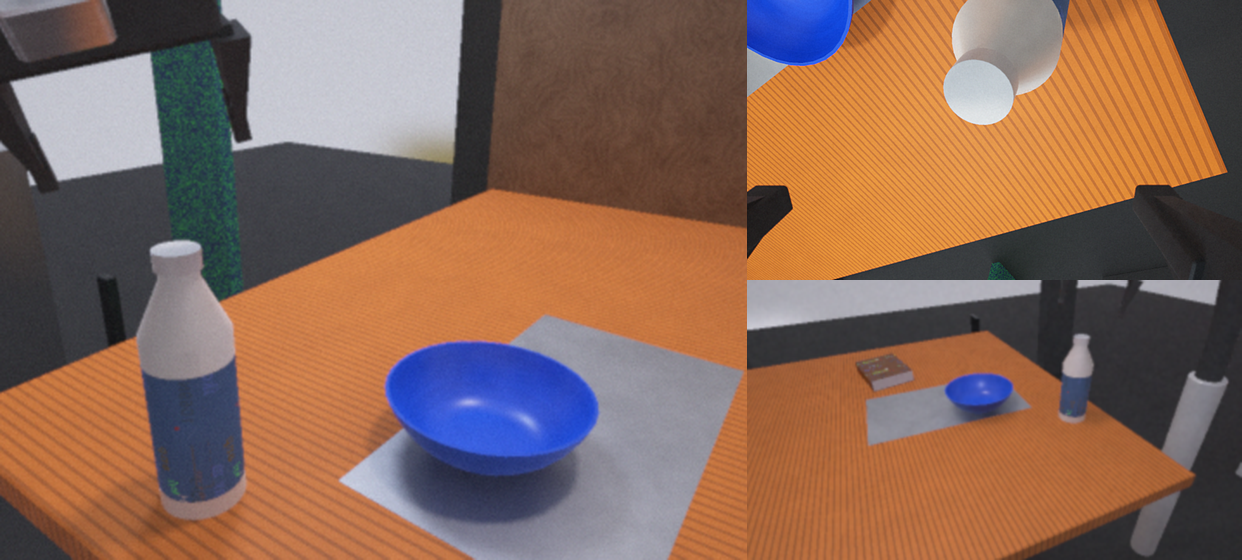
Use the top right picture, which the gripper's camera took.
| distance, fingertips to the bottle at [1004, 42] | 3.1 inches. |
